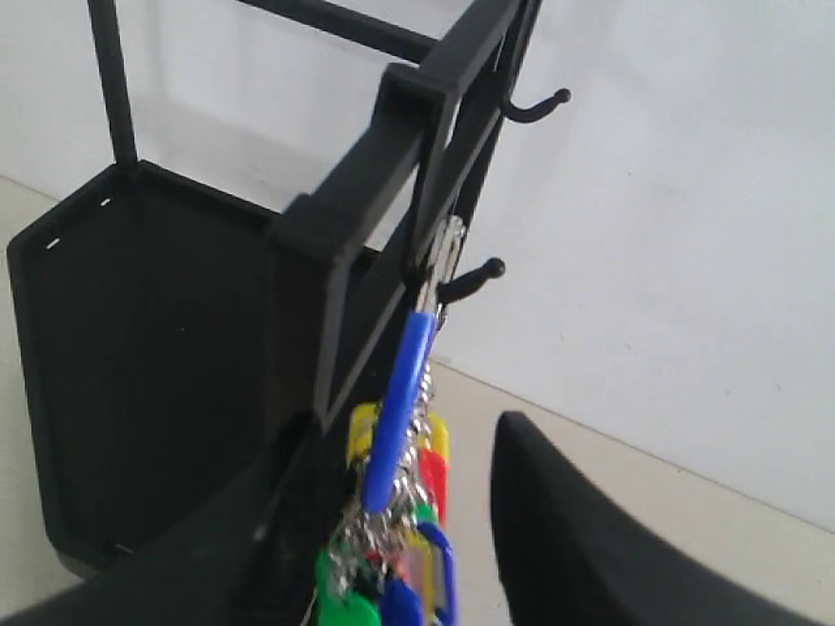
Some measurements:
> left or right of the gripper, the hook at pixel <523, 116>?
right
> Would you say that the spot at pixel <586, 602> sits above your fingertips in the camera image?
Nope
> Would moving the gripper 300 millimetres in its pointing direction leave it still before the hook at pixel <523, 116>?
Nope
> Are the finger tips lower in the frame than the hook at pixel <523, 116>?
Yep
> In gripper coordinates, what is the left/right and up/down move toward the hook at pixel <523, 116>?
41 millimetres right and 48 millimetres up
